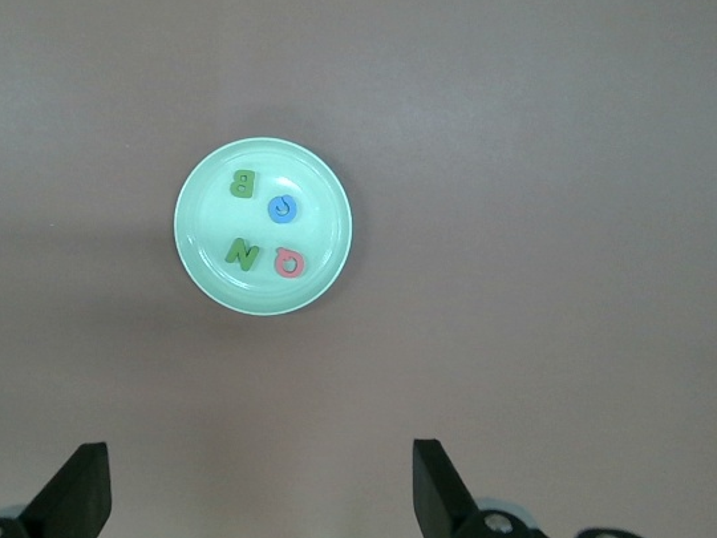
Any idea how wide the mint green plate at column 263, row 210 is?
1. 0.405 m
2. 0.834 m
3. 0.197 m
3

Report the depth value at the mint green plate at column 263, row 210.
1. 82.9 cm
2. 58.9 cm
2

